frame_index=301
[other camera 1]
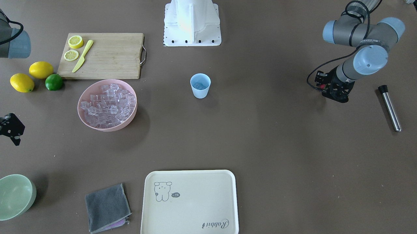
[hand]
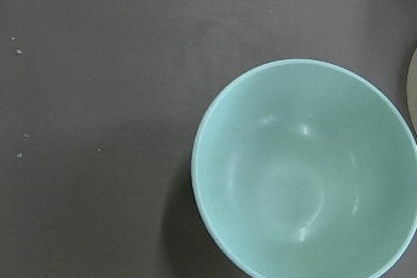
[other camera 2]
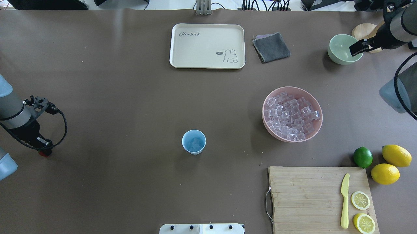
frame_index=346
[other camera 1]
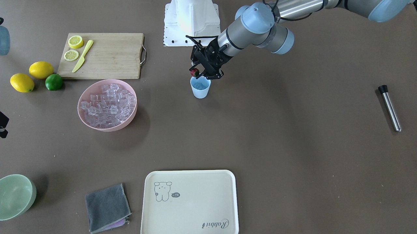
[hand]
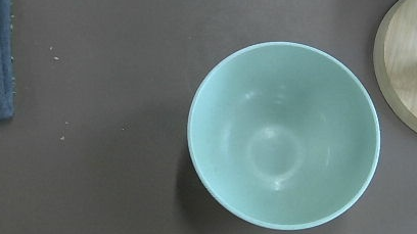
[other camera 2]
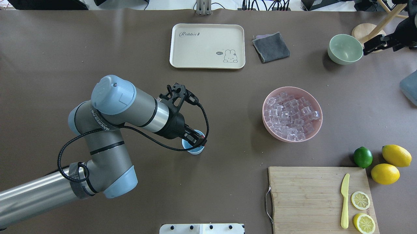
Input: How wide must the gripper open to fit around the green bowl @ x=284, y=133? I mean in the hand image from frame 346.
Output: 0.133 m
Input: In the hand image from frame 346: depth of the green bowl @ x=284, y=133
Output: 0.371 m
